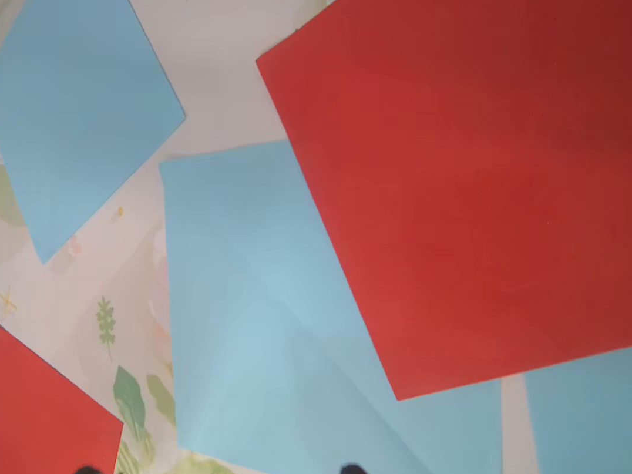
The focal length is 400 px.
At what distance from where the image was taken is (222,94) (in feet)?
0.81

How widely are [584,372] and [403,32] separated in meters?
0.17

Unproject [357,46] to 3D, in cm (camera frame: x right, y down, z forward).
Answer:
(1.9, -9.3, 22.2)

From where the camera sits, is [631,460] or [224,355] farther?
[224,355]

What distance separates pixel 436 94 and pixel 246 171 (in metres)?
0.11

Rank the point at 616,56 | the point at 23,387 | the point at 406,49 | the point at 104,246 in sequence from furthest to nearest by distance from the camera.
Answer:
the point at 23,387 > the point at 104,246 > the point at 406,49 > the point at 616,56

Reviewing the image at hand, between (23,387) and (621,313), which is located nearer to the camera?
(621,313)

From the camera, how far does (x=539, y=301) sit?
0.665ft

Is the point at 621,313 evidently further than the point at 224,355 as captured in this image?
No

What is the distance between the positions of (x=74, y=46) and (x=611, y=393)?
388 mm

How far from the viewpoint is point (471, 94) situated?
208mm

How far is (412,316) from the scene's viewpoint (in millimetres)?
218

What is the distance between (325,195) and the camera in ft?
0.75

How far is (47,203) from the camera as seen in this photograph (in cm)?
30.9

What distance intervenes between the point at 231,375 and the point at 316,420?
0.197 ft

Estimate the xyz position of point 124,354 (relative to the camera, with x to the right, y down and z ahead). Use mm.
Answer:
(-152, 88, 285)

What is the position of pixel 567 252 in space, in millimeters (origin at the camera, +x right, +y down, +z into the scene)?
(102, 7, 199)

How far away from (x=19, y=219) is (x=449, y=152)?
36.1cm

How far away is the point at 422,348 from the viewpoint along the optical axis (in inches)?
8.56

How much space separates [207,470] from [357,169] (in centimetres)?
21.4

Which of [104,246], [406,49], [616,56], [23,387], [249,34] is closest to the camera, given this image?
[616,56]

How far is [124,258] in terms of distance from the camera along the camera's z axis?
0.28 metres

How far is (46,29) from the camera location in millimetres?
301
